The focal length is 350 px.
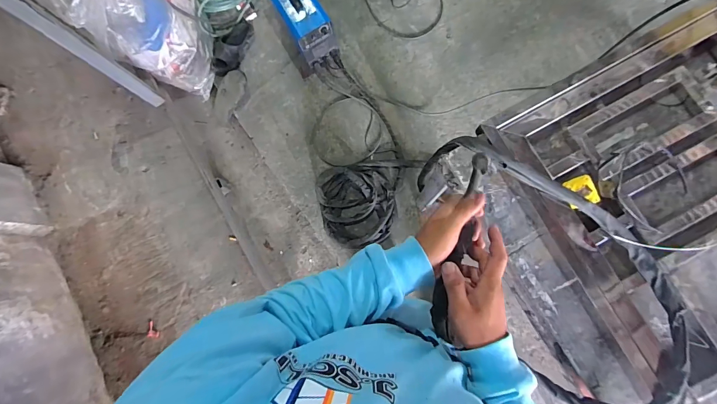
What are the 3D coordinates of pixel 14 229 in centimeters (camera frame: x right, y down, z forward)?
(-150.7, 12.2, 154.4)

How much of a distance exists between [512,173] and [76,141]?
6.828 ft

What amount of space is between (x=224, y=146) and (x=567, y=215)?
4.783ft

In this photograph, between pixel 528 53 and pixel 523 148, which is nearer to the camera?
pixel 523 148

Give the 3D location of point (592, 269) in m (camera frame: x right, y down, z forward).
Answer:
(0.444, 0.128, 0.667)

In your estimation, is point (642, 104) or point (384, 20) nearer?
point (642, 104)

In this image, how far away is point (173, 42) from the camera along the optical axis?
4.682 feet

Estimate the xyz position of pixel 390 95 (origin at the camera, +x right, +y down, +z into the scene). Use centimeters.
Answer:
(14.4, -47.8, 158.5)

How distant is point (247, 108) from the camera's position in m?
1.640

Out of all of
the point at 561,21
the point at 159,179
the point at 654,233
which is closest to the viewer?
the point at 654,233

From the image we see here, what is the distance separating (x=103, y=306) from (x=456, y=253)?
71.94 inches

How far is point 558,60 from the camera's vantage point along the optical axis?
150.1cm

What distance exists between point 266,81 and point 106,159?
882 mm

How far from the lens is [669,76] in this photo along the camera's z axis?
760 millimetres

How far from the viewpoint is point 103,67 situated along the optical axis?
3.988ft

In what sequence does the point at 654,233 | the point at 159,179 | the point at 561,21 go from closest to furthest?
the point at 654,233, the point at 561,21, the point at 159,179

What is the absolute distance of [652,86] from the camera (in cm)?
76.8

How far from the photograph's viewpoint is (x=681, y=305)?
0.648 m

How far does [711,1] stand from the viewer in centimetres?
73.6

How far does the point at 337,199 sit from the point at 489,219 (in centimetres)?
83.0

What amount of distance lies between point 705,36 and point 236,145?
5.226ft

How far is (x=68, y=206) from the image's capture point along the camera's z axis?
1703mm

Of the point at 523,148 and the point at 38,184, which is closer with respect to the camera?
the point at 523,148
